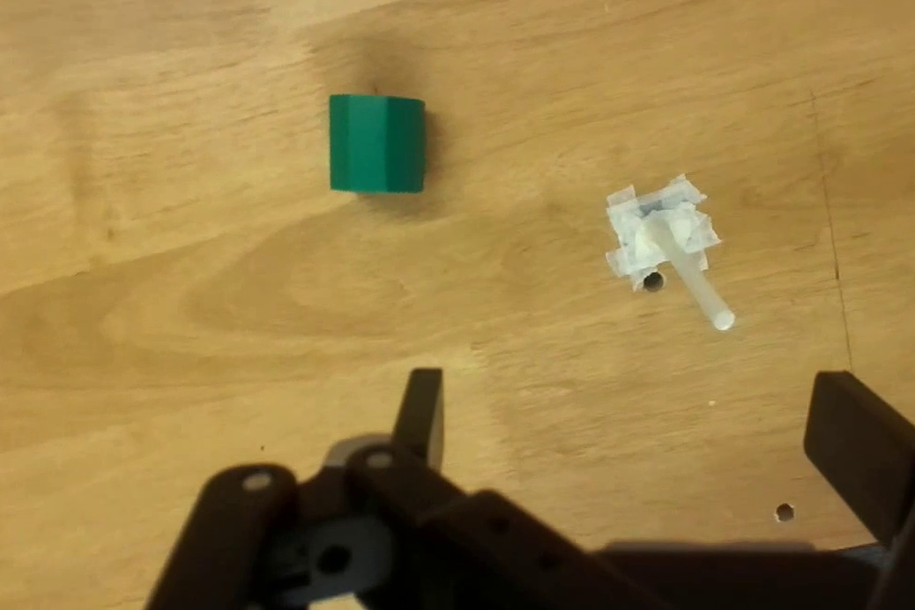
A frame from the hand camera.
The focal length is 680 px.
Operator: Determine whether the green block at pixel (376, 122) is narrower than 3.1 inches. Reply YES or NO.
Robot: YES
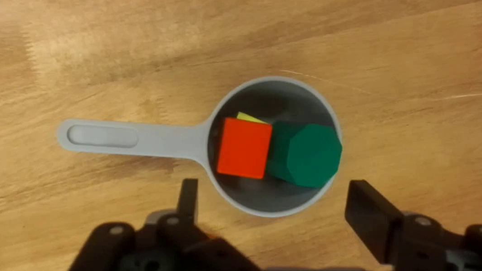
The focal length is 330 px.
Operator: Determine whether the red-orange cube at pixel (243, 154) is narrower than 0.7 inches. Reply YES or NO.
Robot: NO
